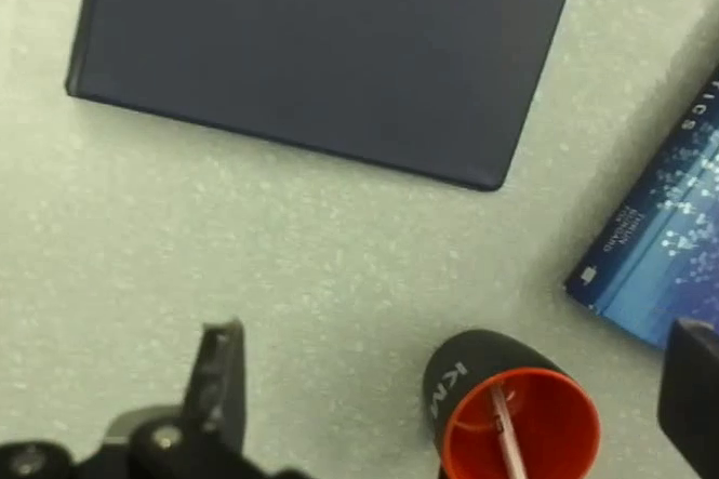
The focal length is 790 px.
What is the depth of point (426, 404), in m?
0.520
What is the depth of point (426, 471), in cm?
53.2
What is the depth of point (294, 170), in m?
0.474
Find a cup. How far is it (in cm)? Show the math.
Position in the image: (483, 359)
Edge pixels: (431, 432), (595, 409)
Size in the image = √((595 - 431)² + (432 - 409)²) = 166 px
Physical size ≈ 9.2 cm
Depth = focal length × physical size / size in the image = 790 × 9.2 / 166 = 43.8 cm
